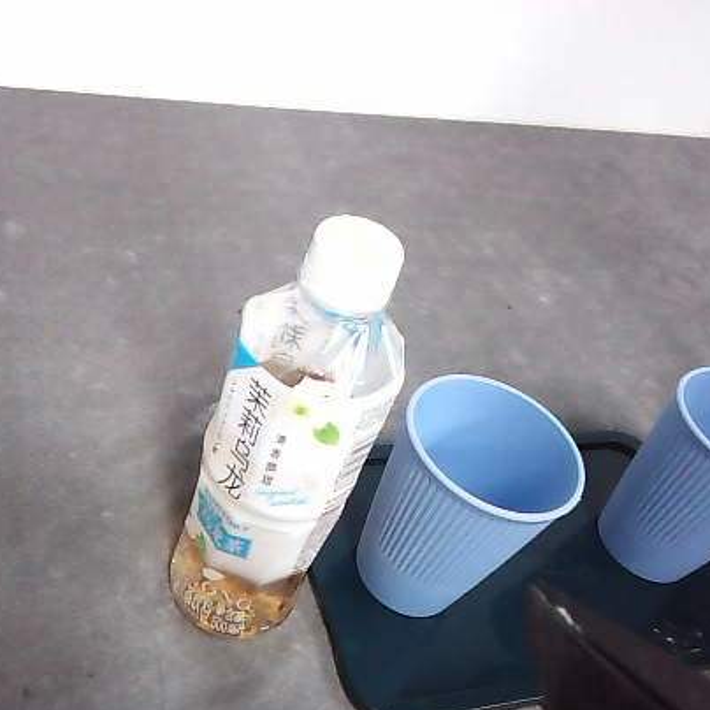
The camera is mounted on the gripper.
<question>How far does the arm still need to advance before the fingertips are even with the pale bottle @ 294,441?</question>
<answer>15.3 centimetres or so.</answer>
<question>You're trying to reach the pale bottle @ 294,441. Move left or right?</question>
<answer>Right, I think.</answer>
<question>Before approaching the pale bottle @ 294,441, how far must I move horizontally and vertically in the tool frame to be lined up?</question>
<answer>It's 1.3 centimetres to the right and 3.2 centimetres down.</answer>
